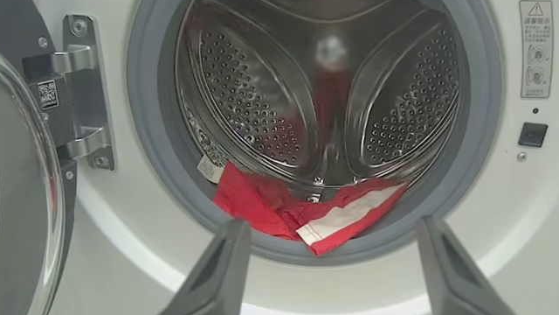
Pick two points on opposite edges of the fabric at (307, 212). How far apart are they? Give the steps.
True size ~ 14.8 cm
Edges: (215, 202), (377, 220)
Size in pixels = sqrt((377 - 215)**2 + (220 - 202)**2) = 163 px
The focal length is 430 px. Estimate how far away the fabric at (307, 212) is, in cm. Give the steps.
Depth = focal length * true size / size in pixels = 430 * 14.8 / 163 = 39.0 cm
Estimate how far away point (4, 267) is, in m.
0.25
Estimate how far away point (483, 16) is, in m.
0.31
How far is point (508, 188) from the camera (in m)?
0.36
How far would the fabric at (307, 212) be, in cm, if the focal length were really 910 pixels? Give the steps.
Depth = focal length * true size / size in pixels = 910 * 14.8 / 163 = 82.6 cm
